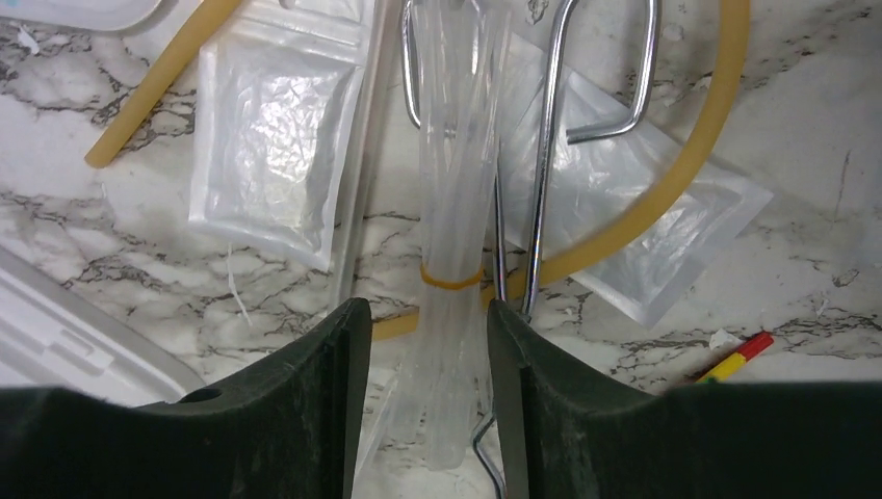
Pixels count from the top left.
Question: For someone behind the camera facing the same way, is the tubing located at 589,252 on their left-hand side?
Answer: no

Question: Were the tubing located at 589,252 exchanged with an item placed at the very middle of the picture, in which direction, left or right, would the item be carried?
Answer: right

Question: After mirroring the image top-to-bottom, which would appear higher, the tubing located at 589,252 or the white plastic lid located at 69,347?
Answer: the white plastic lid

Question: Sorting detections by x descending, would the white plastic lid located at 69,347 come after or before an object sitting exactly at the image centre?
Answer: after

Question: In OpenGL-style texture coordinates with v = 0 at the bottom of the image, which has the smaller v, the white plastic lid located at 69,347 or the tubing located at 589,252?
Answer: the white plastic lid

